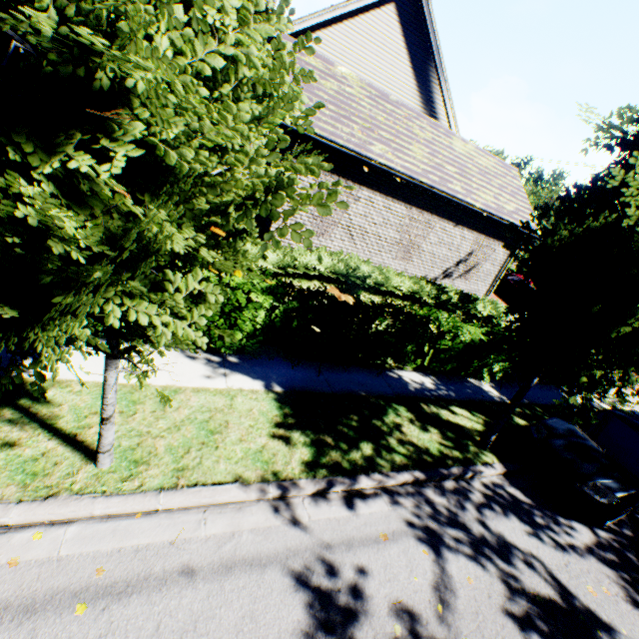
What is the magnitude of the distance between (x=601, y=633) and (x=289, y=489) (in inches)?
180

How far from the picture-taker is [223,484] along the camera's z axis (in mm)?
4168

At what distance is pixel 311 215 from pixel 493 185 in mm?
8035

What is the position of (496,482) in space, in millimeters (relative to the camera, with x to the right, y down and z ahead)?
(3478, 3203, 6270)

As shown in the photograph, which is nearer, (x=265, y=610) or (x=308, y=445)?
(x=265, y=610)

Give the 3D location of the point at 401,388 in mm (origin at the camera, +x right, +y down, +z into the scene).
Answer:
(2069, 1743, 8023)

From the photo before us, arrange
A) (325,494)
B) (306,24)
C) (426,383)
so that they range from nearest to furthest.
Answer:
(325,494)
(426,383)
(306,24)

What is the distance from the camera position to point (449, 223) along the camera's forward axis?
38.1 ft

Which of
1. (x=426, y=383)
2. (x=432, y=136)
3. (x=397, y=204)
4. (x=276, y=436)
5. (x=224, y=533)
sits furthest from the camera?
(x=432, y=136)

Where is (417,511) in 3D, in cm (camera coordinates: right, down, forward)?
(154, 301, 500)

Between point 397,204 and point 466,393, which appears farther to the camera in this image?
point 397,204

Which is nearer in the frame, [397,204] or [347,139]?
[347,139]

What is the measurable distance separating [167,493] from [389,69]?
18.8 meters

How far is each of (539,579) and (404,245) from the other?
9340mm

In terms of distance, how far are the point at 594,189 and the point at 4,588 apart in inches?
358

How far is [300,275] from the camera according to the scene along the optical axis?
32.6 ft

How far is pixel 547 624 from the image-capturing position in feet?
13.5

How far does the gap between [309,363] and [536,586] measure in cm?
527

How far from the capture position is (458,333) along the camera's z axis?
28.5 ft

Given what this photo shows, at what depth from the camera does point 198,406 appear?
5195 millimetres

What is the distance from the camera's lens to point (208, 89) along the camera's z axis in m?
2.21

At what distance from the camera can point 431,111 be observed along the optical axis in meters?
16.9

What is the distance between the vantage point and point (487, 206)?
11742 mm
